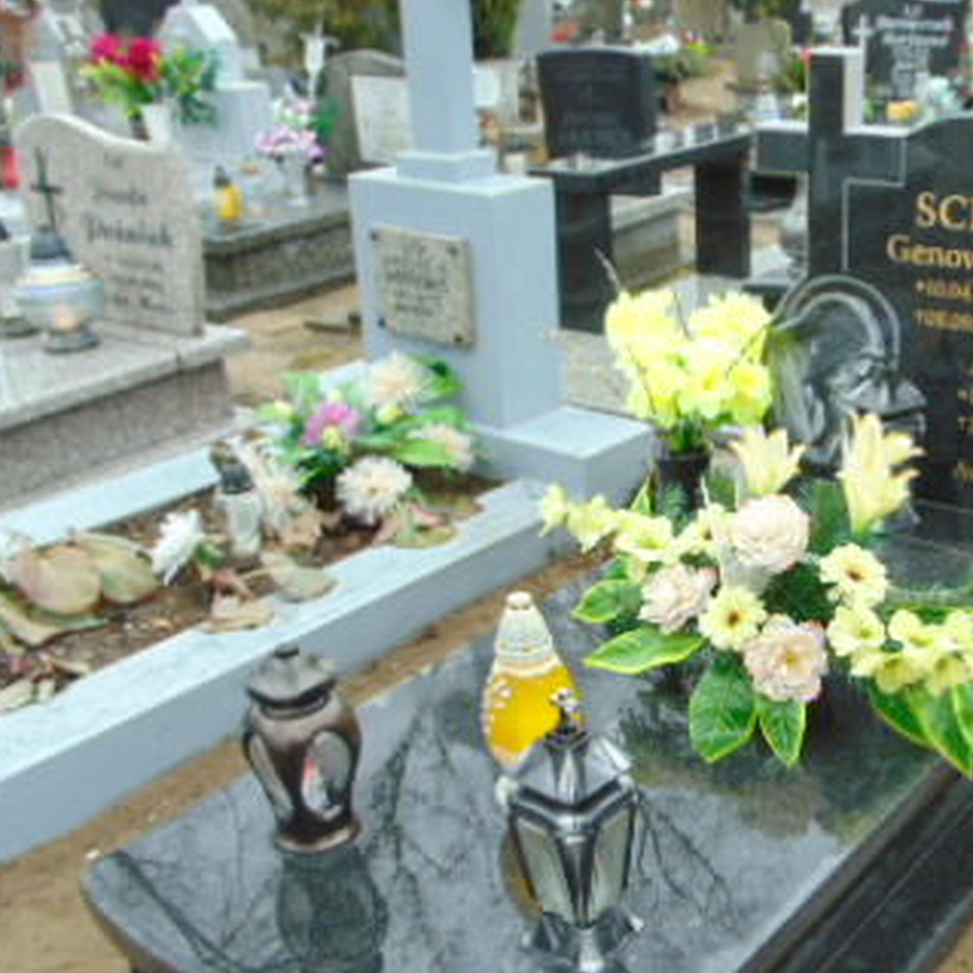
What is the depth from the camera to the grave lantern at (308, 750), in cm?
156.5
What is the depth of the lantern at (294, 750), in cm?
156.5
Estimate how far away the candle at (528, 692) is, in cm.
182.8
